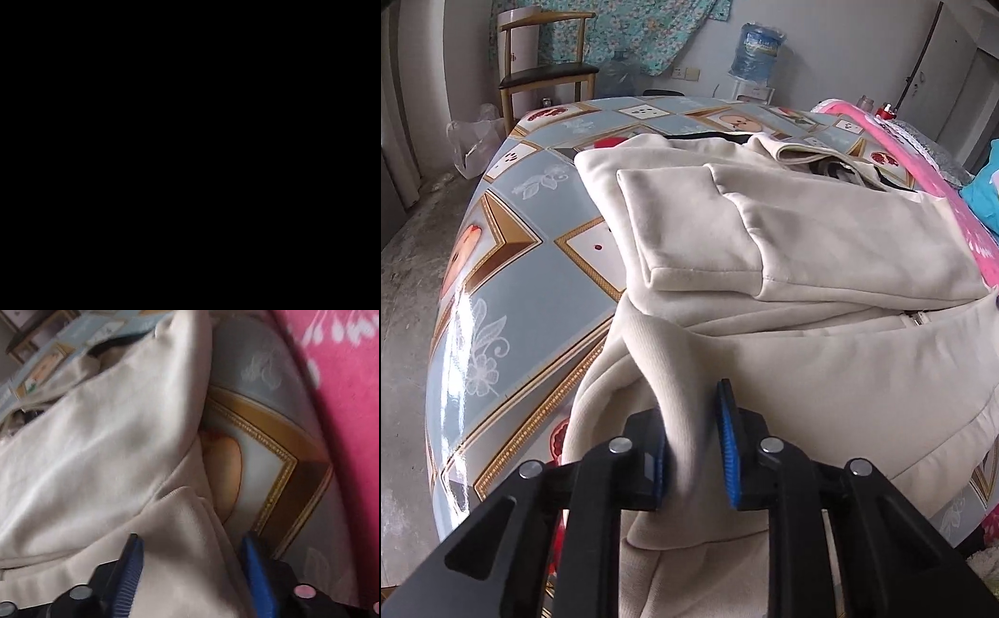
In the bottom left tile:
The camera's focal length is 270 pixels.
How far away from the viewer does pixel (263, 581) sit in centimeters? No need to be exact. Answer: 8 centimetres.
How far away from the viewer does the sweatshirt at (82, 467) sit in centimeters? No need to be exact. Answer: 18 centimetres.
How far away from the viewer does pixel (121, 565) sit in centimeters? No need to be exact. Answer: 9 centimetres.
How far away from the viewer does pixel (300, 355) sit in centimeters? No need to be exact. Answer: 18 centimetres.
